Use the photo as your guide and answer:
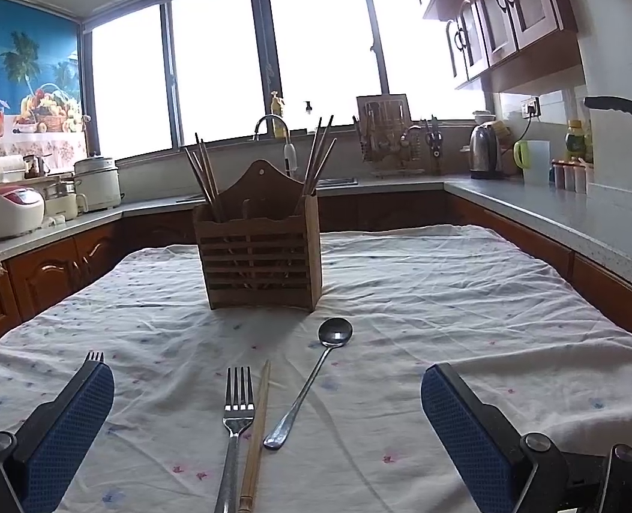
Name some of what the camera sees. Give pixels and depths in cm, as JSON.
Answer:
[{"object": "spoon", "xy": [309, 385], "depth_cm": 29.6}]

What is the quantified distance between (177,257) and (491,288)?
24.10 inches

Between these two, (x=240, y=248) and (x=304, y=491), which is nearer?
(x=304, y=491)

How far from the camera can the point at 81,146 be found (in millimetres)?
2091

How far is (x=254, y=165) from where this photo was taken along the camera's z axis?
486 millimetres

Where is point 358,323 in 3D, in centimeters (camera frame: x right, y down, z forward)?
(4.7, 7.4, 40.6)

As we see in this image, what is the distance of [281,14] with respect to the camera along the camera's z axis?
193.5 cm

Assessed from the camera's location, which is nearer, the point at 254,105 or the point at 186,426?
the point at 186,426

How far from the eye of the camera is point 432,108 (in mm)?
2005

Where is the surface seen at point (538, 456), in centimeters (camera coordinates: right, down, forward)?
(5.1, 4.3, 6.2)

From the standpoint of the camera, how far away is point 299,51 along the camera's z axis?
1995 mm

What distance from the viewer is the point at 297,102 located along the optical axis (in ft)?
6.595

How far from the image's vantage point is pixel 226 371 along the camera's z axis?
32.1 centimetres

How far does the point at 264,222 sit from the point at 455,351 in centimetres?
25.8

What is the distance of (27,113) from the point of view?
1556 millimetres

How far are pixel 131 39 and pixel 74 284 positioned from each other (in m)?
1.846

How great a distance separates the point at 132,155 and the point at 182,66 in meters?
0.692

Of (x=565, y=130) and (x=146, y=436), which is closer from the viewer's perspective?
(x=146, y=436)
